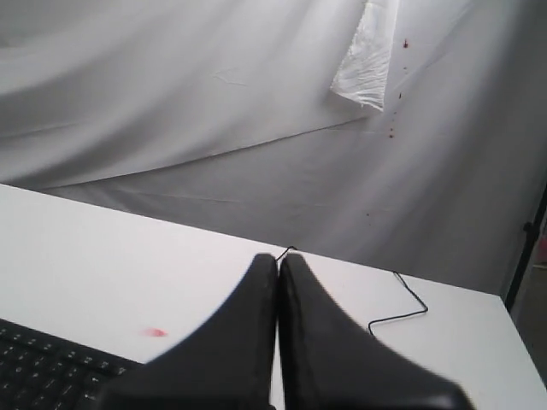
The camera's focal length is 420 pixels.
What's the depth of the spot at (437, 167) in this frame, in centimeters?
121.4 centimeters
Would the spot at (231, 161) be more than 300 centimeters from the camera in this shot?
No
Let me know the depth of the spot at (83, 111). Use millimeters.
1304 millimeters
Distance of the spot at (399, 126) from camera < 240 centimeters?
Yes
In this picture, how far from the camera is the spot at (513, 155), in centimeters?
117.8 centimeters
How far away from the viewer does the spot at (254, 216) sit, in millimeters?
1344 millimeters
